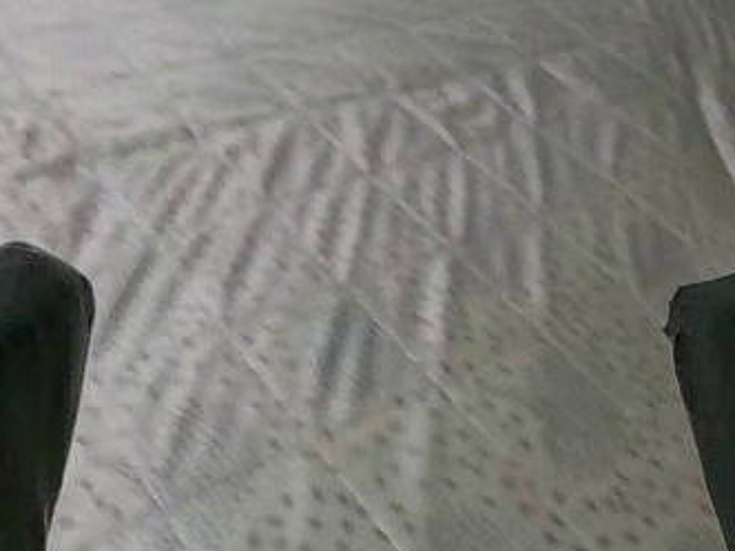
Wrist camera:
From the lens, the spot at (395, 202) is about 69 centimeters away.
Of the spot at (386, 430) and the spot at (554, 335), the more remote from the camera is the spot at (554, 335).
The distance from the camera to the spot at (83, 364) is 10 centimeters.
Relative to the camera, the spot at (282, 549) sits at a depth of 47 centimeters.
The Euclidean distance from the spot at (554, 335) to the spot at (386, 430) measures 15 centimeters.
